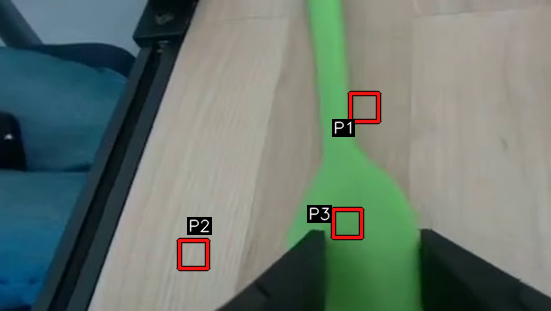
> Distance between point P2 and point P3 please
Approx. 2.0 inches
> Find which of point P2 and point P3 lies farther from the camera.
Point P2
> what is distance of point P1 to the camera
Approx. 5.3 inches
